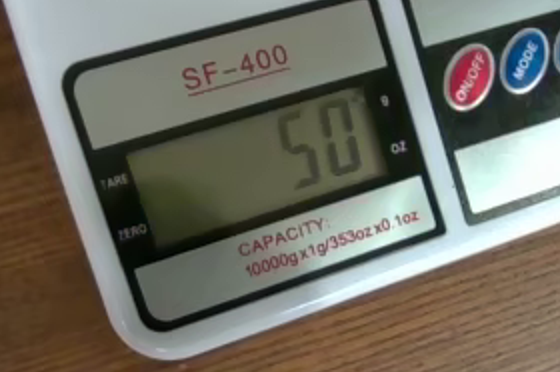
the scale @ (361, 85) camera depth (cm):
14.0
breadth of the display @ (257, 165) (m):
0.020
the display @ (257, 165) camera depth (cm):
13.6
